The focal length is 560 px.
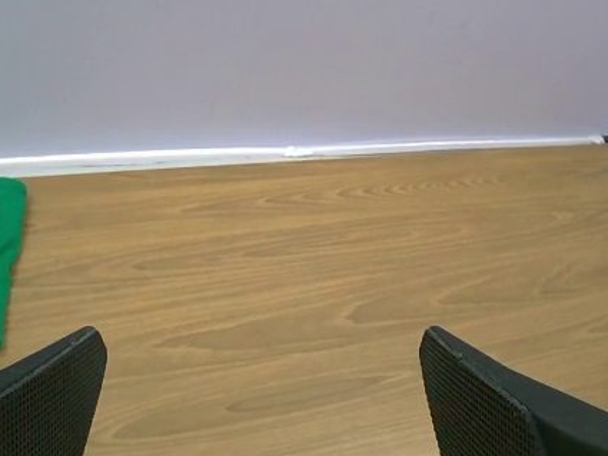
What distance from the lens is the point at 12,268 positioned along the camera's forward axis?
0.508m

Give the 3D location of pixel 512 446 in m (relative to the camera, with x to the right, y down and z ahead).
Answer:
(0.034, 0.036, 0.090)

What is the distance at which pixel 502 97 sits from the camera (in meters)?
0.791

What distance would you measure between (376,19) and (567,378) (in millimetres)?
431

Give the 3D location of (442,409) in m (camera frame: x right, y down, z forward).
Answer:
(0.032, 0.043, 0.129)

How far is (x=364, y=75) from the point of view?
68.7cm

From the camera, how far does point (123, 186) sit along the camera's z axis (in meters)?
0.619

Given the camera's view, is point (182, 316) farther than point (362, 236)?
No

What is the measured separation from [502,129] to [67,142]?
0.597 m

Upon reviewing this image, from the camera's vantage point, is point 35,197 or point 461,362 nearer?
point 461,362

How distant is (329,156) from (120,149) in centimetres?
26.2

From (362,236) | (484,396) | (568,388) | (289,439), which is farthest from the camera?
(362,236)

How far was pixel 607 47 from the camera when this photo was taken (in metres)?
0.781

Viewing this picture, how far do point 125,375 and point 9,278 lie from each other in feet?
0.470

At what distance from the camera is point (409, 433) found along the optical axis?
19.18 inches

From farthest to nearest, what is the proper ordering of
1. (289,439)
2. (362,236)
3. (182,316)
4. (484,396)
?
(362,236) → (182,316) → (289,439) → (484,396)

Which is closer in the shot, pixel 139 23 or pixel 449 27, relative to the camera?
pixel 139 23

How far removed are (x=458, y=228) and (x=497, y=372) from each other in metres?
0.601

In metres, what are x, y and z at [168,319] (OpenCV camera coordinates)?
(-0.127, 0.086, 0.514)

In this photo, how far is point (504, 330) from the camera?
593mm

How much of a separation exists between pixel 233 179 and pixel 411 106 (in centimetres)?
25.9

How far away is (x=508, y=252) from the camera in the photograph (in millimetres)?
678

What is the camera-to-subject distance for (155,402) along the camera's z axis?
0.456 metres
